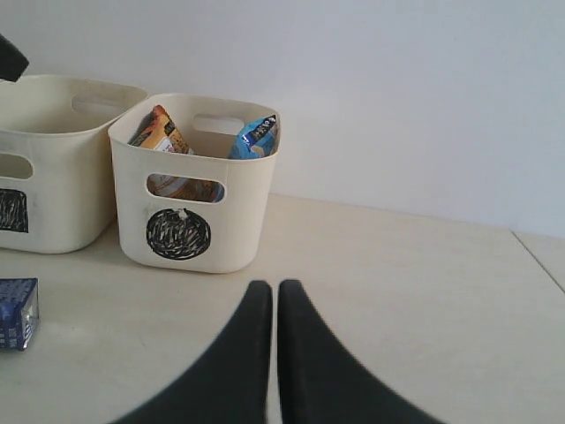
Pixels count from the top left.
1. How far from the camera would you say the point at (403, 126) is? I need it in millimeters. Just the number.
643
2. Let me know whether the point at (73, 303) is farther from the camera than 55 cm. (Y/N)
N
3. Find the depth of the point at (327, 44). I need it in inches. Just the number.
23.7
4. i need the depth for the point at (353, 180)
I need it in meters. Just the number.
0.687
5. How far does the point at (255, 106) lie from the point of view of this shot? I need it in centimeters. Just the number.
63.2
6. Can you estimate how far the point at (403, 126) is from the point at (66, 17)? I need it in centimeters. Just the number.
50.3
